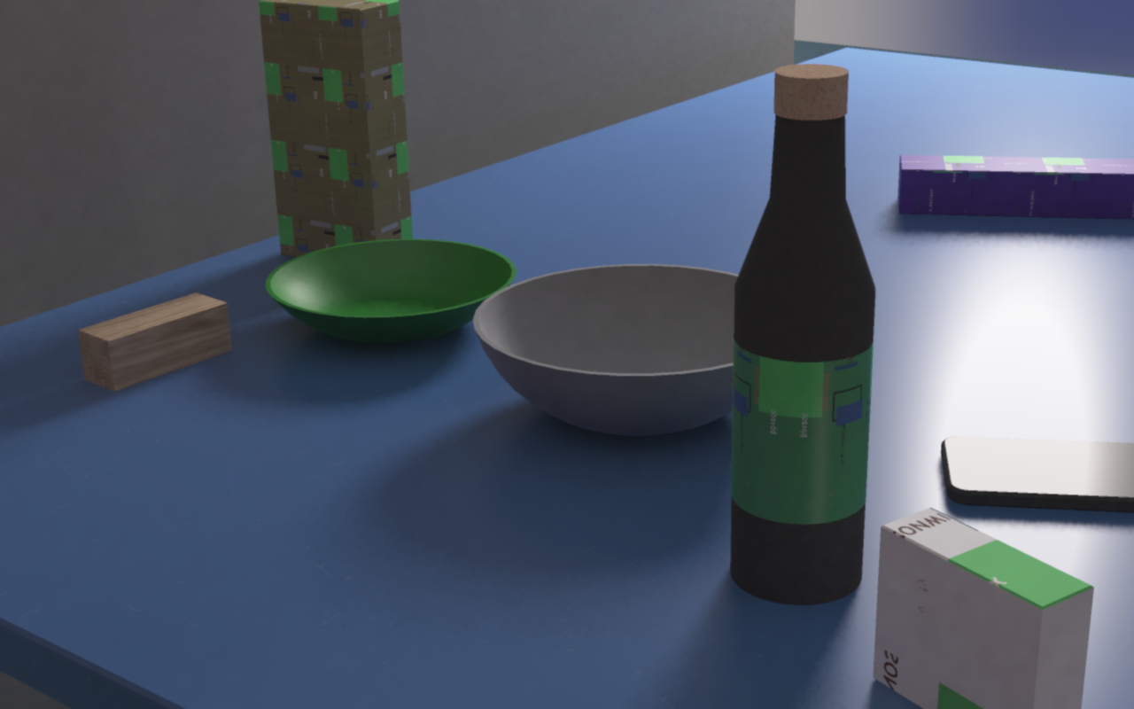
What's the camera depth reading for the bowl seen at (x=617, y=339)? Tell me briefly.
Approximately 99.2 cm.
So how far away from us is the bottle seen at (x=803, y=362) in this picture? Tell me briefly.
That's 68.3 cm.
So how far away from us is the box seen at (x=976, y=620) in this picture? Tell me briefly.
60.9 cm from the camera.
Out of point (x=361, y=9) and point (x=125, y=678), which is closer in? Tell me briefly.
Point (x=125, y=678).
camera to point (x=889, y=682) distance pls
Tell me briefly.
It's 65.9 cm away.
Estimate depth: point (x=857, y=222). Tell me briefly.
Around 127.2 cm.
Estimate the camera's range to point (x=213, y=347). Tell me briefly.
About 102.6 cm.
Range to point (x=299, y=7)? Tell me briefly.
Estimated at 114.1 cm.
